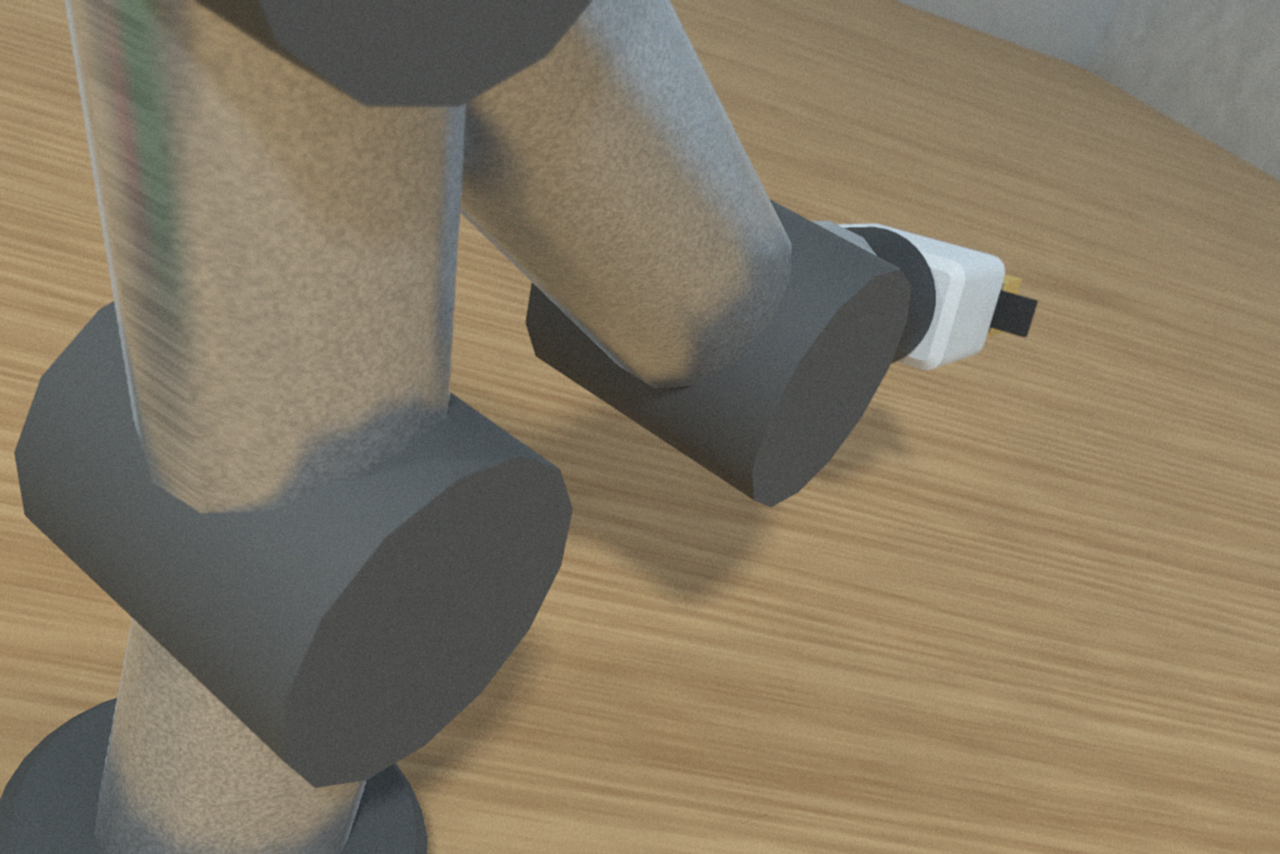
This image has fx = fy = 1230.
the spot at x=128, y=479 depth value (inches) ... 9
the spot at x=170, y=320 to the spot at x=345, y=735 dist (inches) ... 4
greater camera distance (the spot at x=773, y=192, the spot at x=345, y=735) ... spot at x=773, y=192
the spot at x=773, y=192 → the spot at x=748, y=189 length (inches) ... 35
